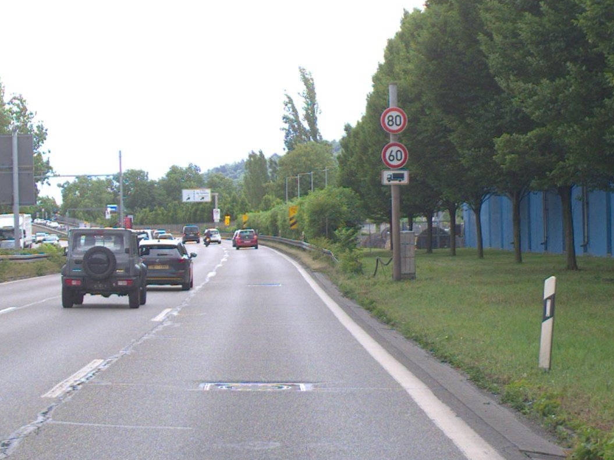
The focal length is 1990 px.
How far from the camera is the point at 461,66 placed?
165ft

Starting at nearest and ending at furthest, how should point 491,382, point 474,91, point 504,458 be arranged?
point 504,458
point 491,382
point 474,91

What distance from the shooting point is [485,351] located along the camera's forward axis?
993 inches

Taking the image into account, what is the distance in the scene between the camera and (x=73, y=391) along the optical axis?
19176mm

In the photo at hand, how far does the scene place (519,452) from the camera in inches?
566

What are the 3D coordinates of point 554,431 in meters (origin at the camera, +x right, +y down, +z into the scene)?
(2.03, 1.64, 16.36)

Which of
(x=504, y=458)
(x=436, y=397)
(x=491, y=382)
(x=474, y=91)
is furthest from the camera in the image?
(x=474, y=91)

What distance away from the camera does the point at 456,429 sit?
1605cm

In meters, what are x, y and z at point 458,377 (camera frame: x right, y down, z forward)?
(1.69, 1.63, 22.20)

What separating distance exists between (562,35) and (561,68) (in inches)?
38.6

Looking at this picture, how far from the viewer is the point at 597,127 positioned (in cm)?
3891

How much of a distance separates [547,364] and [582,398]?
4340 mm

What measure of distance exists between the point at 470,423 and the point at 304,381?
4.85 metres

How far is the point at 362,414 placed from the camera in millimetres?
17263

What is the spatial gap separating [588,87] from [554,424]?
786 inches

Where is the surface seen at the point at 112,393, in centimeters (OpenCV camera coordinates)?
(-188, 157, 1927)

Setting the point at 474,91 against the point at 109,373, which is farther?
the point at 474,91

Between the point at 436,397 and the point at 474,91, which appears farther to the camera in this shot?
the point at 474,91

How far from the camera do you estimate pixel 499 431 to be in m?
16.0

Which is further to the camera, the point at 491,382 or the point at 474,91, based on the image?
the point at 474,91

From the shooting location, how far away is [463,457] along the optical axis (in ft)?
46.0

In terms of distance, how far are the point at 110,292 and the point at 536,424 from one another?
985 inches

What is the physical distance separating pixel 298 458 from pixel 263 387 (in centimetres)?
687
